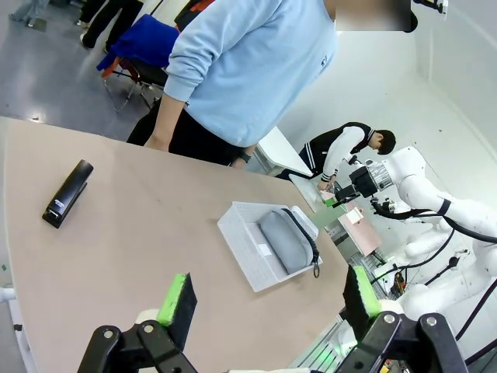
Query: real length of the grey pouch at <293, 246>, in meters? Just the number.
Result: 0.183
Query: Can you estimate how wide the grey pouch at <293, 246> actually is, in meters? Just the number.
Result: 0.104
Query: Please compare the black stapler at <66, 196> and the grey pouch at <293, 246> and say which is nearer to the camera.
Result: black stapler
